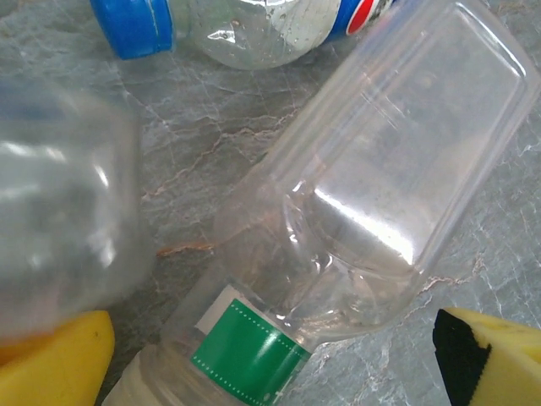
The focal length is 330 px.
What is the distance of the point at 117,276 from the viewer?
0.368 feet

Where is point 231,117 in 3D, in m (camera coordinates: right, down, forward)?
(-0.014, -0.035, 0.136)

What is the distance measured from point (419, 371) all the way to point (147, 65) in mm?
175

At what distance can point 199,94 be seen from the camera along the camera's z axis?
5.20 inches

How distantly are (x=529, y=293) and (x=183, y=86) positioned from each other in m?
0.210

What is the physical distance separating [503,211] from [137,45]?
20.0 centimetres

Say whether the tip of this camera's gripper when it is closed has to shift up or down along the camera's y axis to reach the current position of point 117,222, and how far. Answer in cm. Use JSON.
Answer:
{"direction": "up", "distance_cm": 2.8}

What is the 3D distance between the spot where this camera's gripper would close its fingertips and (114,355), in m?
0.055

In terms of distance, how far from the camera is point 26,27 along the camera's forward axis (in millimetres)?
114

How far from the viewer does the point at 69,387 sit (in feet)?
0.255

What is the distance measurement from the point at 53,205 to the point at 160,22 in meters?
0.070

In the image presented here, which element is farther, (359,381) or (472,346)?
(359,381)

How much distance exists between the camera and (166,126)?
0.412 feet

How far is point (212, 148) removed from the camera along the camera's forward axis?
13.1 cm

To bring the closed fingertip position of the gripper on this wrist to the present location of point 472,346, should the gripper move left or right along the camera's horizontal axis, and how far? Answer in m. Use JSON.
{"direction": "right", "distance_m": 0.046}

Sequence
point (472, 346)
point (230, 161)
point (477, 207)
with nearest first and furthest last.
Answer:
1. point (472, 346)
2. point (230, 161)
3. point (477, 207)

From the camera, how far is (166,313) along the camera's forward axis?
116 millimetres

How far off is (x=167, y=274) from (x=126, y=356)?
2.9cm

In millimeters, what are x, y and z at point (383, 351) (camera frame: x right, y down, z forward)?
(51, 65, 144)

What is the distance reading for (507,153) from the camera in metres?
0.195

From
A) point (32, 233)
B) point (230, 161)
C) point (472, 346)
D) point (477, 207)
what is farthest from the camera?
point (477, 207)

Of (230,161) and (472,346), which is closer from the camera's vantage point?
(472,346)

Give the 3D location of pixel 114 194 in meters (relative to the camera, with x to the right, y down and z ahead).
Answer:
(-0.053, -0.003, 0.115)

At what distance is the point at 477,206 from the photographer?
0.179 metres

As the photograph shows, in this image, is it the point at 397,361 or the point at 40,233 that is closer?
the point at 40,233

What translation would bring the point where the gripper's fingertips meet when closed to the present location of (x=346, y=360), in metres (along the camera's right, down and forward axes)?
(0.032, 0.031, 0.044)
